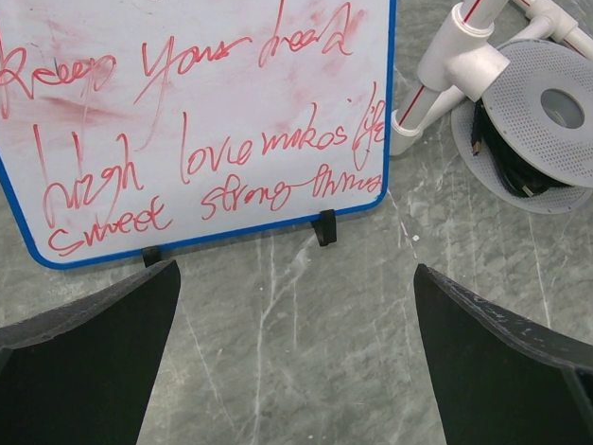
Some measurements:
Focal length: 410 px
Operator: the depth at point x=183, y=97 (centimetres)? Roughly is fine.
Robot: Looks like 30 centimetres.
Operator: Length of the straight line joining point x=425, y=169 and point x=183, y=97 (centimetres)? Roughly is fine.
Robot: Roughly 27 centimetres in a straight line.
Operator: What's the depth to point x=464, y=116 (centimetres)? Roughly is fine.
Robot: Around 48 centimetres.
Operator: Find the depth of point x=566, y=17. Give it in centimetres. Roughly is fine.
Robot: I'd estimate 56 centimetres.
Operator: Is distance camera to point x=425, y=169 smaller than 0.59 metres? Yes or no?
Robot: yes
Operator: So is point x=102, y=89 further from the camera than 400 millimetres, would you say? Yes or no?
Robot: no
